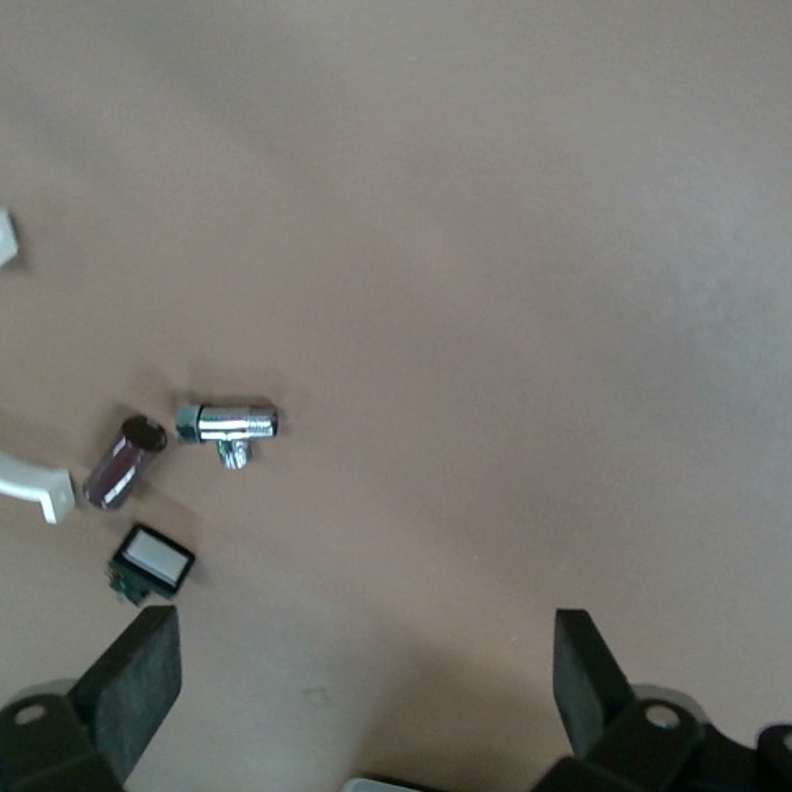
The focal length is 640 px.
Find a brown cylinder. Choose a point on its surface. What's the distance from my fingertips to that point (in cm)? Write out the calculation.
Where the fingertips would meet: at (366, 644), depth: about 16.4 cm
Brown cylinder: at (139, 441), depth: about 38.6 cm
Forward = object depth - fingertip depth = 38.6 - 16.4 = 22.2 cm
Right of the fingertips: about -15.1 cm
Down from the fingertips: about -3.9 cm
Distance = sqrt(forward^2 + right^2 + down^2) = sqrt(22.2^2 + (-15.1)^2 + (-3.9)^2) = 27.1 cm
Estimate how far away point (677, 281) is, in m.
0.337
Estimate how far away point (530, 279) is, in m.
0.343
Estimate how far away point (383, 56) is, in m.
0.295
